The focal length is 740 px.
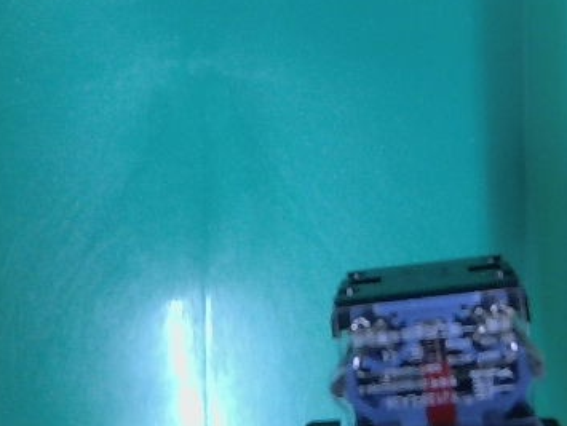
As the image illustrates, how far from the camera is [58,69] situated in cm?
26.1

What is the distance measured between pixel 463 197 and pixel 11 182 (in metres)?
0.15

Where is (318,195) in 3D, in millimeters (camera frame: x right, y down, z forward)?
(12, -6, 244)

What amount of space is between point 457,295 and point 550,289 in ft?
0.33

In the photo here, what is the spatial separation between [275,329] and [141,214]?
5.9 centimetres

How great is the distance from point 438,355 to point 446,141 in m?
0.12

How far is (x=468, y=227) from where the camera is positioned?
0.764ft

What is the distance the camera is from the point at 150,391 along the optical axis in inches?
10.20

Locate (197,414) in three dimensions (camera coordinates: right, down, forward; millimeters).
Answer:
(-28, 67, 256)

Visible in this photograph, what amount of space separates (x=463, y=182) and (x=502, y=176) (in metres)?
0.01

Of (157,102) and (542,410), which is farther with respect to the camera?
(157,102)

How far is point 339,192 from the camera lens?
0.24 metres

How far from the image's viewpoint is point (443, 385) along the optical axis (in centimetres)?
12.5

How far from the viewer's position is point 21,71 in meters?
0.26

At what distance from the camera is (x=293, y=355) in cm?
24.8

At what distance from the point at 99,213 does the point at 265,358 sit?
7.4 cm

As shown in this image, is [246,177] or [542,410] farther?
[246,177]

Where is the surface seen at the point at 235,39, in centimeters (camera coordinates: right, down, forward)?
(-1.6, -5.7, 24.7)

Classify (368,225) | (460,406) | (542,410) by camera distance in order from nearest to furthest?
(460,406) → (542,410) → (368,225)

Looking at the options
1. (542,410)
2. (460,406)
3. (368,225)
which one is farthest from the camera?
(368,225)

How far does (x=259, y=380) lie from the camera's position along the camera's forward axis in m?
0.25

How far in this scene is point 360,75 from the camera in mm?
239

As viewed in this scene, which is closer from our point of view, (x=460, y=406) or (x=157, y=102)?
(x=460, y=406)
